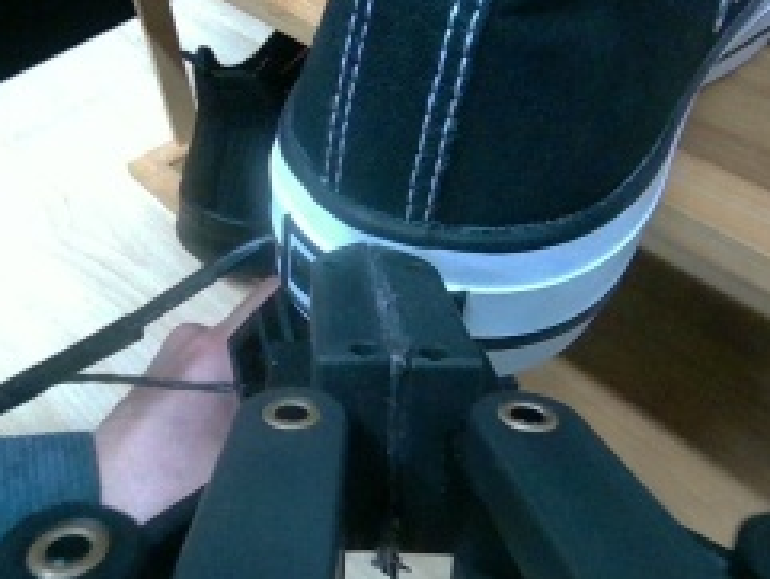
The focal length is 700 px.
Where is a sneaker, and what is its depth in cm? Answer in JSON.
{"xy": [538, 14], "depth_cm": 11.8}
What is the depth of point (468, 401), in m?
0.08
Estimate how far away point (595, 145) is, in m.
0.13
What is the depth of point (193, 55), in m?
0.34
